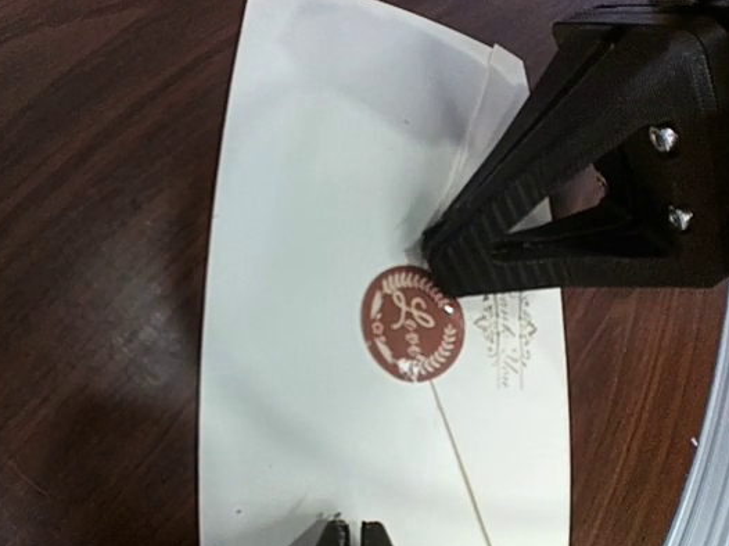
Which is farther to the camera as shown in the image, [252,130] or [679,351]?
[679,351]

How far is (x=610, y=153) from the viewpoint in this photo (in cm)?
11.3

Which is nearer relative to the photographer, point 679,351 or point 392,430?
point 392,430

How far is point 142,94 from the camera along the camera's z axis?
0.102 m

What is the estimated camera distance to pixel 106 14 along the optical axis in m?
0.103

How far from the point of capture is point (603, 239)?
11.4 cm

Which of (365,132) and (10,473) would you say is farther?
(365,132)

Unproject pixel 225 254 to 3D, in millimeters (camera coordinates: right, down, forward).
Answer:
(-31, -4, 101)

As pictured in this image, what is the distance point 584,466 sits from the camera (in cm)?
13.4

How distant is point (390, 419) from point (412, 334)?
0.022 metres

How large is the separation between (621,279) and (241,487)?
10.2cm

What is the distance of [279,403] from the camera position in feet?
0.319

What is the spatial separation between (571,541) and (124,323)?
0.475ft

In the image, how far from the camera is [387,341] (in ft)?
0.370

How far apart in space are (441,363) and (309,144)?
6.7cm

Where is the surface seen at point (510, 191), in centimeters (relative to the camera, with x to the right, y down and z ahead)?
(3.3, -1.8, 10.0)

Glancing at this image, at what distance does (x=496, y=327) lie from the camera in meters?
0.130

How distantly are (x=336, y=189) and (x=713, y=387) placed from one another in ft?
0.711

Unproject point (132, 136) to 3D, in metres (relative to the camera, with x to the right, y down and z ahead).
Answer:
(-0.055, -0.033, 0.099)

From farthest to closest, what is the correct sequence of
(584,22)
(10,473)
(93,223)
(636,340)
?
1. (636,340)
2. (584,22)
3. (93,223)
4. (10,473)

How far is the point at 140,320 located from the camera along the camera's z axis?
0.089 m

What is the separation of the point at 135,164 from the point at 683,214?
12.9 cm

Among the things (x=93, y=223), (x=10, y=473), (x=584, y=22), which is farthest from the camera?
(x=584, y=22)
